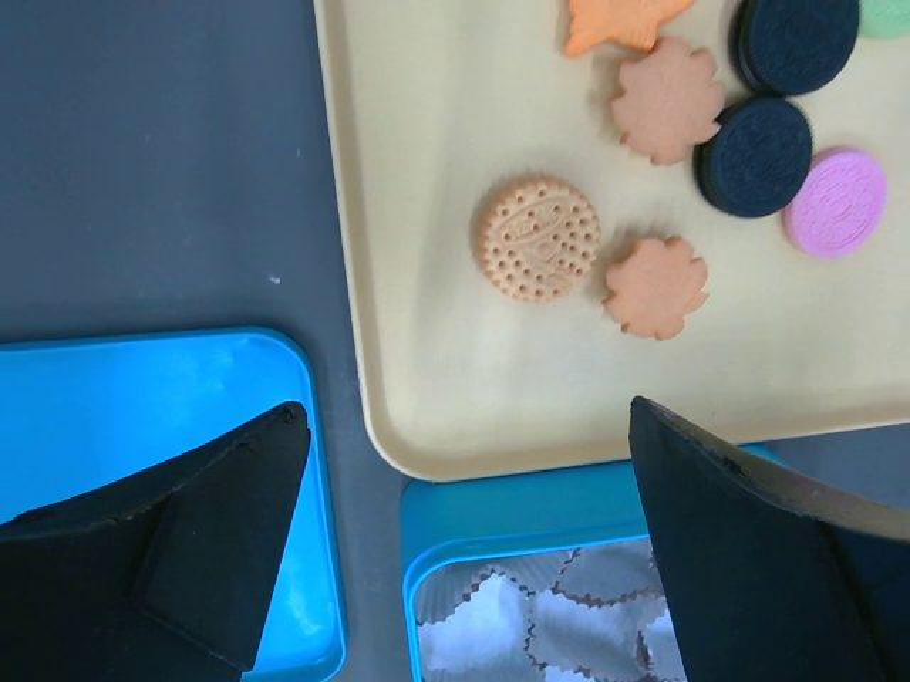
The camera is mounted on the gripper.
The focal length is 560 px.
Q1. If a robot misplaced the round dotted orange cookie at pixel (538, 235) onto the black sandwich cookie at pixel (791, 46)'s location, which direction in the image fixes it, right or left?
A1. left

Q2. If this photo were mirrored horizontally, which would appear on the left, the round dotted orange cookie at pixel (538, 235) or the black sandwich cookie at pixel (791, 46)?
A2. the black sandwich cookie

Q3. To tow the flower-shaped orange cookie at pixel (664, 114) toward the nearer side edge of the picture, do you pull it right?
A3. yes

Q4. If columns are counted from the image's left edge, is the pink cookie at pixel (835, 212)'s column number minus the flower-shaped orange cookie at pixel (664, 114)'s negative or positive?
A4. positive

Q5. Turning the picture 90 degrees anticlockwise into portrait, which half would hold the pink cookie at pixel (835, 212), the bottom or top?
A5. top

